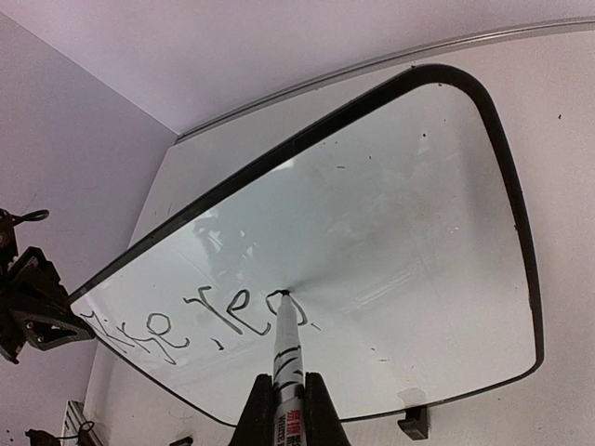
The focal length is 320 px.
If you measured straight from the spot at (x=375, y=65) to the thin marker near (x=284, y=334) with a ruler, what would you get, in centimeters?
about 45.3 cm
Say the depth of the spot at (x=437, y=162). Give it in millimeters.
about 97 mm
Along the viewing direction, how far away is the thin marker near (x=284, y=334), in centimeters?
about 11.1 cm
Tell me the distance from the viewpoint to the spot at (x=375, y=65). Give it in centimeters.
about 43.9 cm
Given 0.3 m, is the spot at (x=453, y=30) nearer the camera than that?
no
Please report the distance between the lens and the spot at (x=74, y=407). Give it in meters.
about 0.548 m
